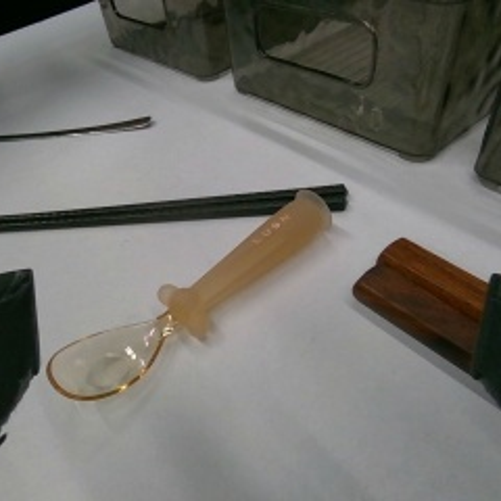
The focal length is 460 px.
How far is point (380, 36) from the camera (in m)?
0.204
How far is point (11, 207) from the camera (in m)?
0.260
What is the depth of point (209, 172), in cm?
24.9
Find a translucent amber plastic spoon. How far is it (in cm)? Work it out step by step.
Location: (105, 360)
Edge pixels: (59, 391), (329, 213)
Apparent span = √((329 − 59)² + (391 − 213)²) = 323 px
Actual span ≈ 12.8 cm
Distance = focal length × actual span ÷ apparent span = 460 × 12.8 ÷ 323 = 18.2 cm
